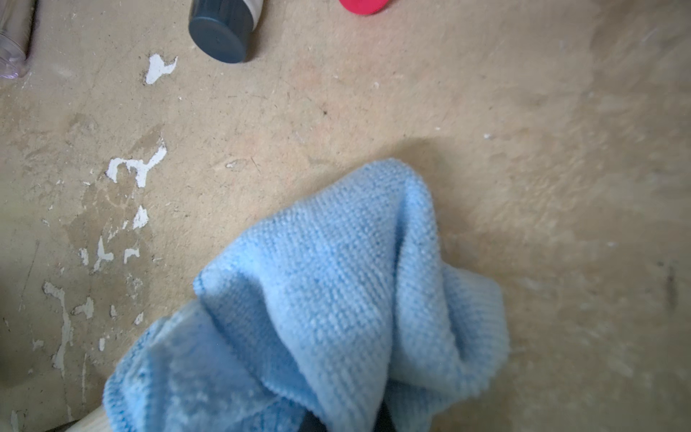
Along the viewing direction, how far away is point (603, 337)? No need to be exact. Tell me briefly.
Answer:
From the lens, point (603, 337) is about 0.08 m away.
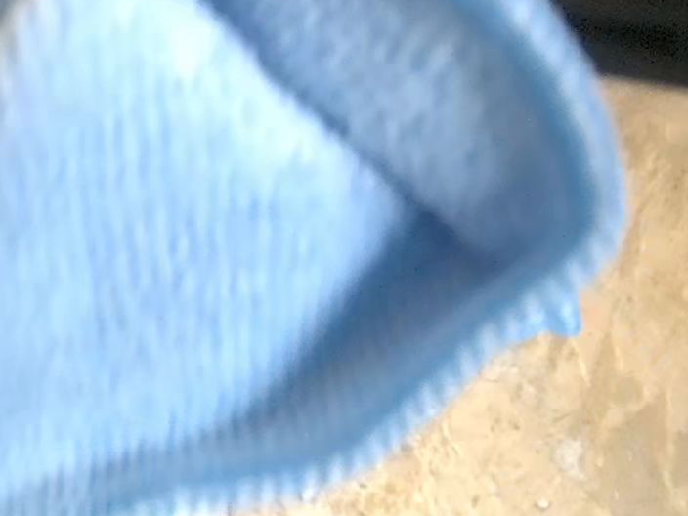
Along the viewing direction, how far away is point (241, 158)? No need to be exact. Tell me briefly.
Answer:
From the lens, point (241, 158) is about 0.06 m away.
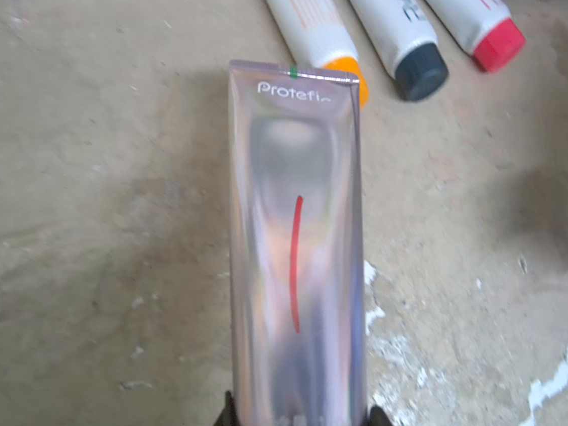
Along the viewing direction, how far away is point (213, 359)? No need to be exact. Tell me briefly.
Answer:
From the lens, point (213, 359) is about 0.15 m away.
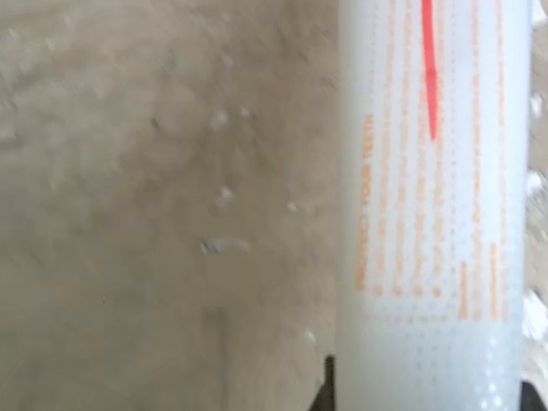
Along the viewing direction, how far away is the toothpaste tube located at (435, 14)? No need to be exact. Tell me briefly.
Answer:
From the lens, the toothpaste tube located at (435, 14) is about 0.09 m away.
